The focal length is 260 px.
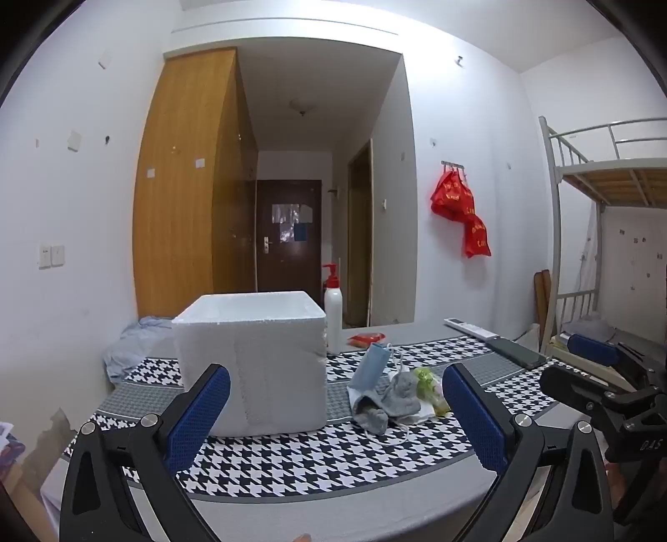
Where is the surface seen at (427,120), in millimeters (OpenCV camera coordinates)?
(645, -1192, 1431)

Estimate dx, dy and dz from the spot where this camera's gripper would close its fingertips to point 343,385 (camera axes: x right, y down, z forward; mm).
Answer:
(15, 133, 301)

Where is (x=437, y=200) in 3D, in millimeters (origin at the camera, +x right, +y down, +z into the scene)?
(630, -557, 1438)

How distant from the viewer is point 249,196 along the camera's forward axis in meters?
3.151

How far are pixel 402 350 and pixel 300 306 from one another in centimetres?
34.3

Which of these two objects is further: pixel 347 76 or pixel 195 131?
pixel 347 76

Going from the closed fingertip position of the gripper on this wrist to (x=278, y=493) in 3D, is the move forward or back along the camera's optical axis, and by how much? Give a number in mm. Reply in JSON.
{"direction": "forward", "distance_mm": 66}

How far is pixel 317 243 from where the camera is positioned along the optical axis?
13.352ft

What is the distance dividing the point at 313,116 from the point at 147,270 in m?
2.511

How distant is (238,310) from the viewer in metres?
0.320

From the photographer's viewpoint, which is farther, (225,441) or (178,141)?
(178,141)

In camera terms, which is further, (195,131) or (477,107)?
(477,107)

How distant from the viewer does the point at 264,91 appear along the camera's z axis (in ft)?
6.312

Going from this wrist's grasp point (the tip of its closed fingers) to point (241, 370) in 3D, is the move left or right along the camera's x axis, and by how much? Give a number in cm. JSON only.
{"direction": "left", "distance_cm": 10.4}

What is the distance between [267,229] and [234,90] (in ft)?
8.198

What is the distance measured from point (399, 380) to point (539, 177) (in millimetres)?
2625

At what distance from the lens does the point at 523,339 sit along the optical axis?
174.7 centimetres

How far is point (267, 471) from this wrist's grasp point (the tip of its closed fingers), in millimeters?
209

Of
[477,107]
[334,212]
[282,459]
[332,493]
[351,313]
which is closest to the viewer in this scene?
[332,493]

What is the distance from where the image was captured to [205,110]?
47.95 inches

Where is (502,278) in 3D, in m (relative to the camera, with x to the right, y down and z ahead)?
(1.356, -0.095, 1.762)

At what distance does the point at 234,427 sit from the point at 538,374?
0.560 metres

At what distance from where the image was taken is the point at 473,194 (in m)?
1.588

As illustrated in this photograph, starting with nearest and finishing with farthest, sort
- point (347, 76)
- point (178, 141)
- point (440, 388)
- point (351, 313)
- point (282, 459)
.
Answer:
point (282, 459), point (440, 388), point (178, 141), point (347, 76), point (351, 313)

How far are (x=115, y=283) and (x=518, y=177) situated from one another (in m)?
3.092

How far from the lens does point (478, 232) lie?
1.536 metres

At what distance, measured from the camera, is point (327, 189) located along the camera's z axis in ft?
12.961
